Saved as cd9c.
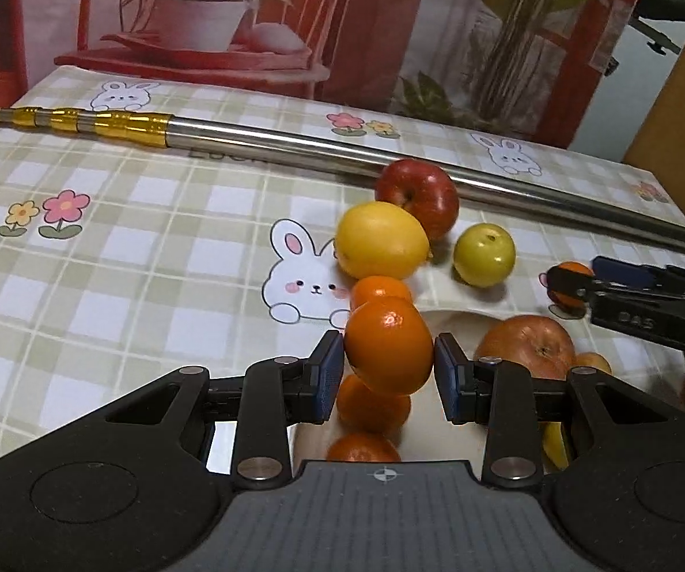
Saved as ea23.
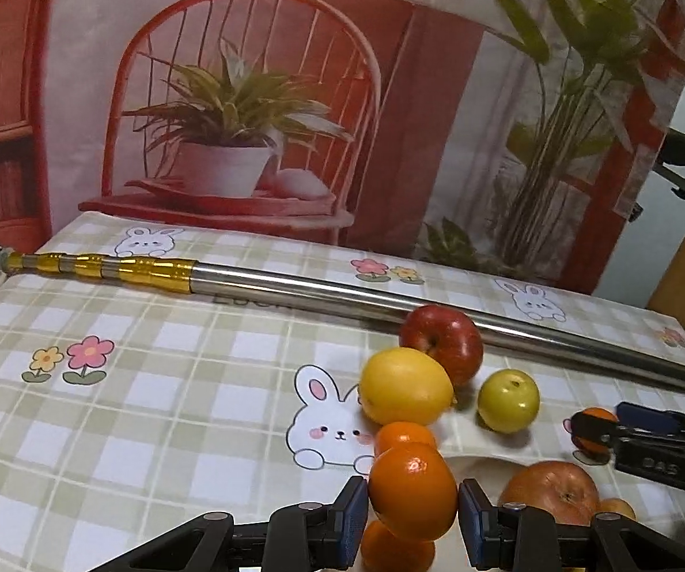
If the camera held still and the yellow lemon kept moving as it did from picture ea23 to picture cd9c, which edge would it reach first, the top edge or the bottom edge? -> The top edge
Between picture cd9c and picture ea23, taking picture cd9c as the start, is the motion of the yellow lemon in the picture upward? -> No
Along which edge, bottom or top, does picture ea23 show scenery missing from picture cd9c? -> Top
